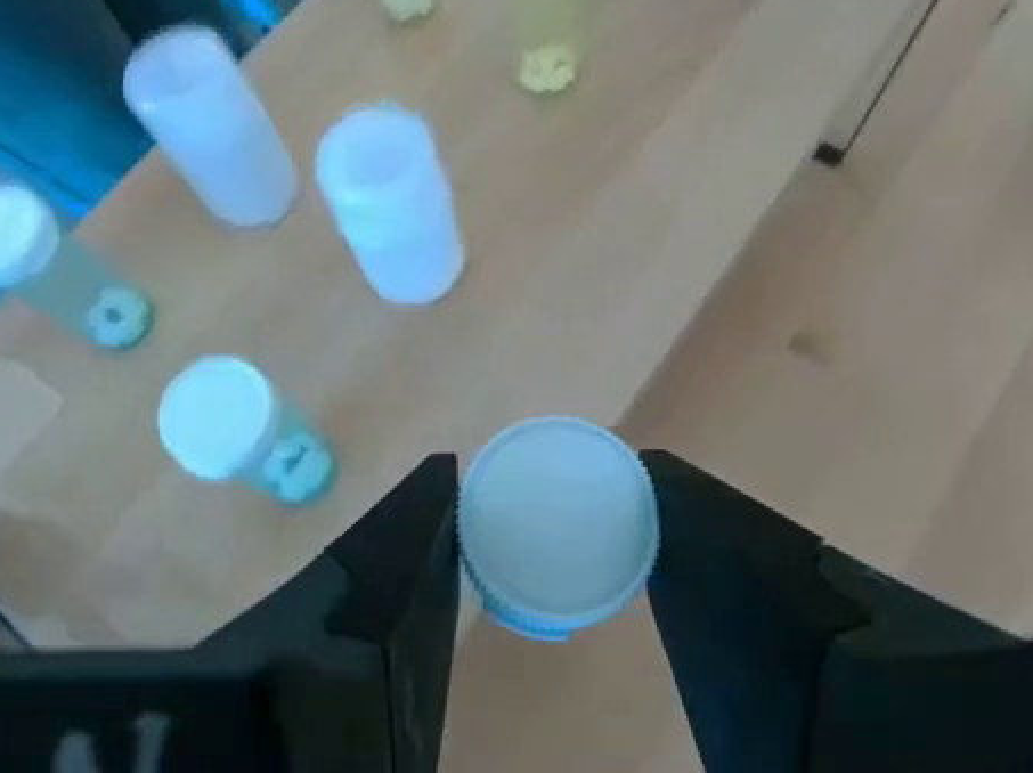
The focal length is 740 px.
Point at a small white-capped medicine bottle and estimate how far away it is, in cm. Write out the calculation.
Position in the image: (384, 183)
Edge pixels: (338, 225), (449, 184)
Size in the image = sqrt((449 - 338)^2 + (225 - 184)^2) = 118 px
Real size: about 3.2 cm
Depth = focal length * real size / size in the image = 740 * 3.2 / 118 = 20.1 cm
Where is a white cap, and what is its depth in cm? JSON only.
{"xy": [3, 233], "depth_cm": 19.4}
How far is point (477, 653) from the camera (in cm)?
34.1
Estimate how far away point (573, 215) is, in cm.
24.8
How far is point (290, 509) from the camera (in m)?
0.22
